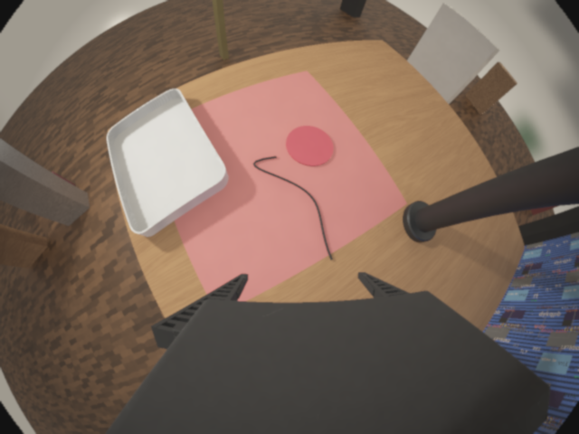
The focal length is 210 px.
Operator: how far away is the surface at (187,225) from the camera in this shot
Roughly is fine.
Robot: 359mm
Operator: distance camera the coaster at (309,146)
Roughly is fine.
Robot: 419mm
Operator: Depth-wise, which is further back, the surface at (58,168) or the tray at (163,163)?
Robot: the surface at (58,168)
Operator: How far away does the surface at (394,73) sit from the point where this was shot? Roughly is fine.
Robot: 540mm
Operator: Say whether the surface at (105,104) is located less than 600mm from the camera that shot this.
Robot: nope
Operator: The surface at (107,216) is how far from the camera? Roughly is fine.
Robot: 1017mm
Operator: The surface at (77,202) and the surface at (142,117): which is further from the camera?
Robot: the surface at (77,202)
